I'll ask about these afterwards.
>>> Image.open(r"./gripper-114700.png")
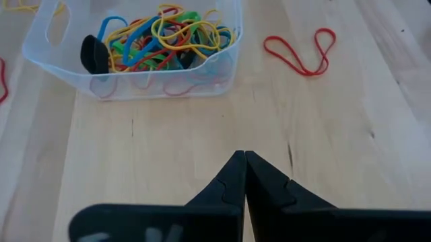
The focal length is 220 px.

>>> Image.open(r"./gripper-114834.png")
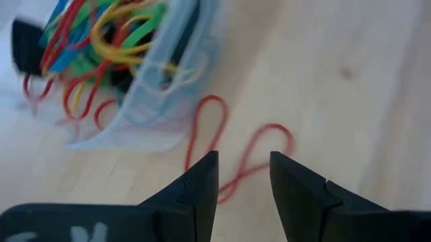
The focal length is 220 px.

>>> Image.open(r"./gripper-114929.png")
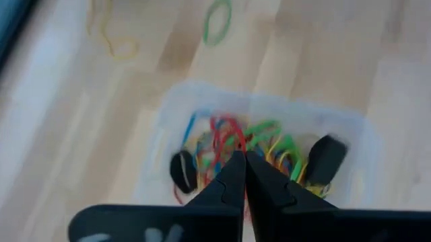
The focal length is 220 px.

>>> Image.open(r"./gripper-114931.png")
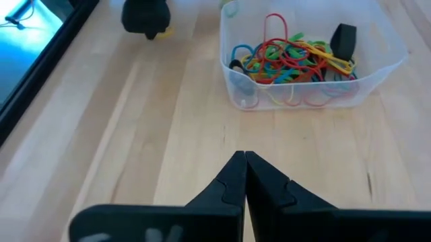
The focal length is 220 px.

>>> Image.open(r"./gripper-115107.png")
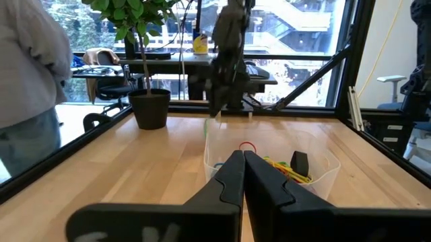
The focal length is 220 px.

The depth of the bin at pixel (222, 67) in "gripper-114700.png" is 21 cm.
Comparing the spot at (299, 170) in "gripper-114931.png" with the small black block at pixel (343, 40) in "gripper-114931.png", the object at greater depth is the small black block at pixel (343, 40) in "gripper-114931.png".
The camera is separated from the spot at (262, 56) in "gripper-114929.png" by 29 cm.
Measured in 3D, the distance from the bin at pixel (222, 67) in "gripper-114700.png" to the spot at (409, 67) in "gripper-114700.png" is 22 cm.
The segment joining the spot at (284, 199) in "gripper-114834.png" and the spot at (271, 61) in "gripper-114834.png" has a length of 11 cm.
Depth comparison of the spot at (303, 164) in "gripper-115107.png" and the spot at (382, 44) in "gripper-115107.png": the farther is the spot at (382, 44) in "gripper-115107.png".
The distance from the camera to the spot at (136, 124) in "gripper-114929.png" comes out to 30 cm.
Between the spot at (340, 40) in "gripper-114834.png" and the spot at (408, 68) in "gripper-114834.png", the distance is 5 cm.
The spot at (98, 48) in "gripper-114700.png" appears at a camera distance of 26 cm.
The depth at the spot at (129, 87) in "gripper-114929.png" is 31 cm.
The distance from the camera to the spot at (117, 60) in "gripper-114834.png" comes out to 14 cm.
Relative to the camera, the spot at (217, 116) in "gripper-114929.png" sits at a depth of 28 cm.
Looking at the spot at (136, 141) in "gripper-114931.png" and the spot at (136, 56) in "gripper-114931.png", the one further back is the spot at (136, 56) in "gripper-114931.png".
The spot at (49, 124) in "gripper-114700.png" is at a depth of 25 cm.
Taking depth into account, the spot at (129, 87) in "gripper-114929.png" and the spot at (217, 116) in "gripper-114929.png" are 13 cm apart.
